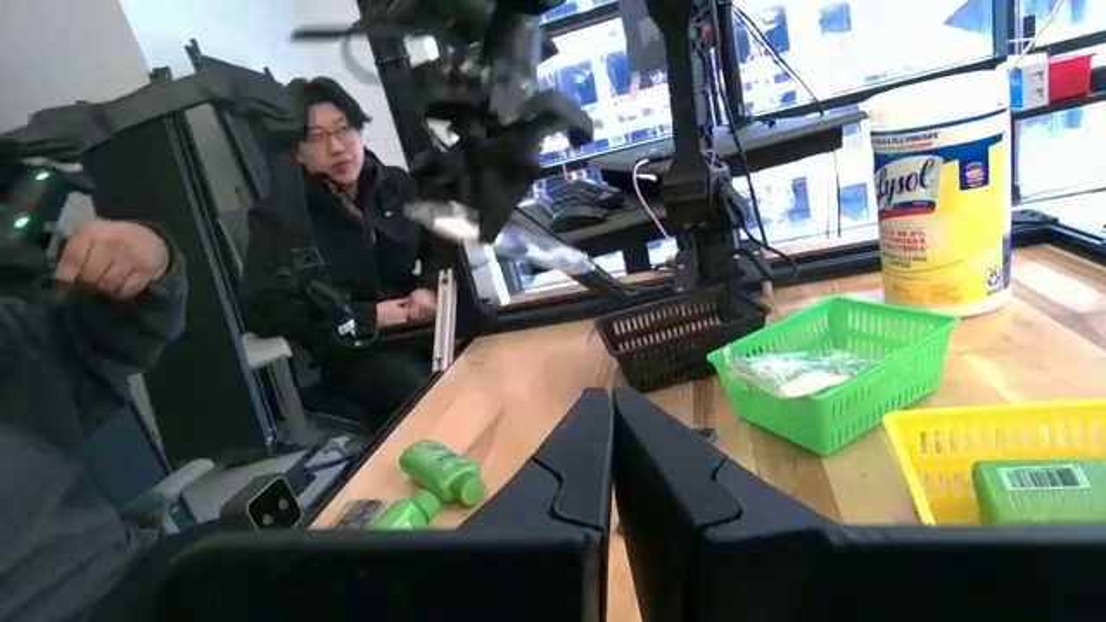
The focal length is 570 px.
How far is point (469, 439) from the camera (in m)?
0.538
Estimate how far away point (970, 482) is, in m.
0.307
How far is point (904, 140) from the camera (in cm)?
49.5
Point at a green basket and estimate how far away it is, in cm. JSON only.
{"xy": [854, 334], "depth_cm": 48.5}
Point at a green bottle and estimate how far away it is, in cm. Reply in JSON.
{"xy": [443, 472], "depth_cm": 44.4}
